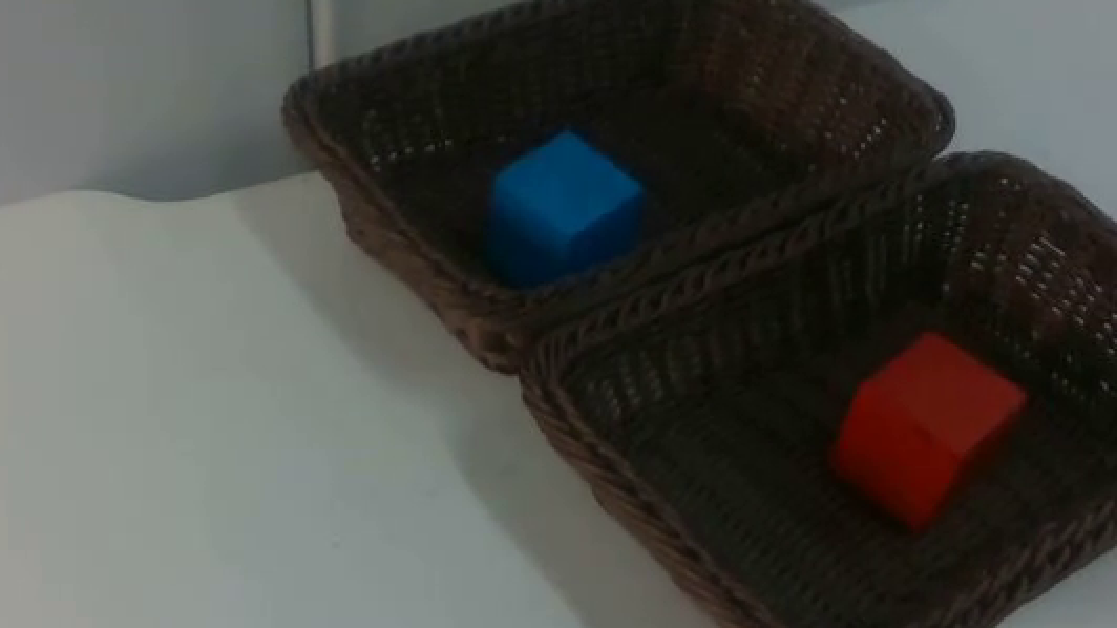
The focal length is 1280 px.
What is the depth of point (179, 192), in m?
0.69
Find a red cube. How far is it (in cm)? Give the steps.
Position in the image: (922, 425)
Endpoints: (865, 492), (973, 355)
Size in the image = √((973 − 865)² + (492 − 355)²) = 174 px
Physical size ≈ 6.9 cm
Depth = focal length × physical size / size in the image = 1280 × 6.9 / 174 = 50.8 cm
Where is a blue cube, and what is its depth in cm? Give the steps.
Position in the image: (565, 208)
Endpoints: (485, 255), (629, 174)
Size in the image = √((629 − 485)² + (255 − 174)²) = 165 px
Physical size ≈ 7.6 cm
Depth = focal length × physical size / size in the image = 1280 × 7.6 / 165 = 59.0 cm
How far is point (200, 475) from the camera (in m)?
0.55
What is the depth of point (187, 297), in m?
0.62
